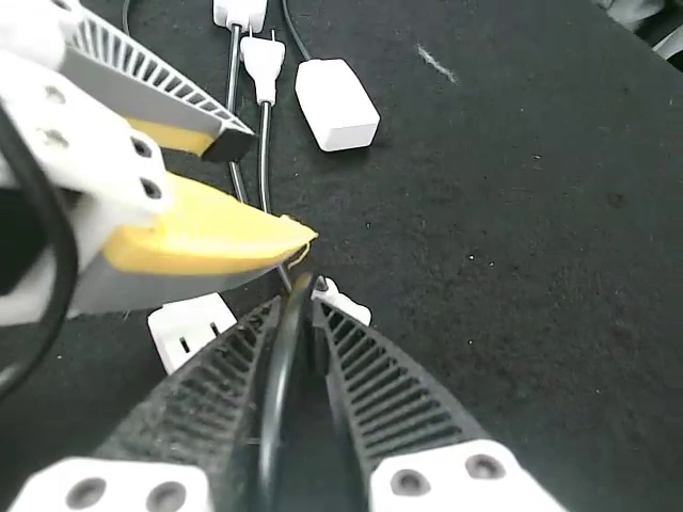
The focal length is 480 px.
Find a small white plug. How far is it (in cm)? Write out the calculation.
Location: (261, 53)
Edge pixels: (245, 68), (281, 68)
Apparent span = 281 - 245 = 36 px
Real span ≈ 1.8 cm
Depth = focal length × real span / apparent span = 480 × 1.8 / 36 = 24.0 cm
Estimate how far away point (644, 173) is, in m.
0.300
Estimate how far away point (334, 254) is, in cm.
22.7
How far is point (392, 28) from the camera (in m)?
0.305
